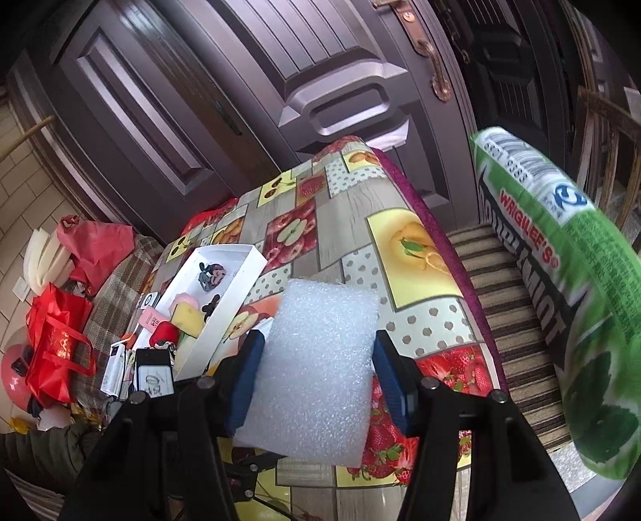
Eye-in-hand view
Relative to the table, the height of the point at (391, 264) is 0.0 in.
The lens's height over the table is 8.2 in.
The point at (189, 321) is 1.9 in above the table.
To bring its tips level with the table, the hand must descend 4.2 in.
